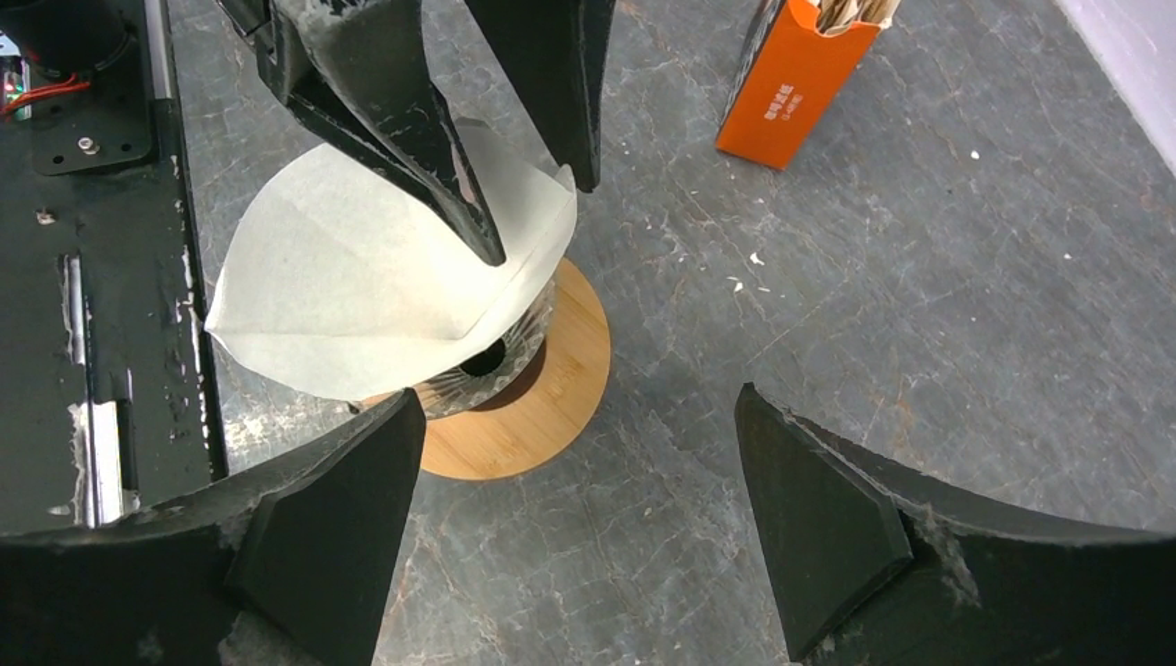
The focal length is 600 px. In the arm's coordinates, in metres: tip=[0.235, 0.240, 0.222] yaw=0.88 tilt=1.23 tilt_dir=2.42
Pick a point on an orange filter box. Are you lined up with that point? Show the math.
Orange filter box: pixel (798, 61)
Going straight down, the gripper lands at: (548, 484)
Gap right in the image ≈ 0.131 m
Gap up in the image ≈ 0.223 m
Image right, in the arm's axes = (cos(yaw), sin(yaw)) = (cos(0.88), sin(0.88)) = (0.637, 0.771)
Image up, in the arm's axes = (-sin(yaw), cos(yaw)) = (-0.771, 0.637)
Move = gap right * image right + gap up * image up = 0.131 * (0.637, 0.771) + 0.223 * (-0.771, 0.637) = (-0.088, 0.243) m
Goal = tip + move = (0.235, 0.240) + (-0.088, 0.243) = (0.147, 0.483) m
Length of the move = sqrt((-0.088)^2 + 0.243^2) = 0.258 m
Lined up (within 0.02 m)? 0.258 >= 0.02, so no
